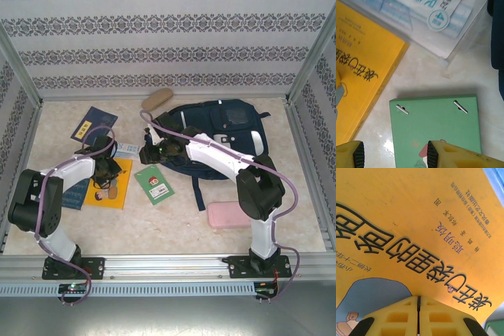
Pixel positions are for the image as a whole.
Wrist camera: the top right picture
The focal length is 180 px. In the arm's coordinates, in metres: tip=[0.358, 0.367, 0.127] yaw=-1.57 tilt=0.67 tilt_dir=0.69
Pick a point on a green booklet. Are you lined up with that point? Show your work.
Green booklet: pixel (436, 125)
Spot straight below the gripper: (439, 121)
Gap right in the image ≈ -0.003 m
Gap up in the image ≈ -0.005 m
Image right, in the arm's axes = (cos(yaw), sin(yaw)) = (cos(-1.57), sin(-1.57)) = (0.001, -1.000)
Image up, in the arm's axes = (-sin(yaw), cos(yaw)) = (1.000, 0.001)
Move = gap right · image right + gap up · image up = -0.003 · (0.001, -1.000) + (-0.005) · (1.000, 0.001) = (-0.005, 0.003) m
Target = tip + move = (0.358, 0.367) + (-0.005, 0.003) = (0.353, 0.370) m
Length of the move = √((-0.005)² + 0.003²) = 0.006 m
Lined up (within 0.02 m)? 0.006 < 0.02, so yes
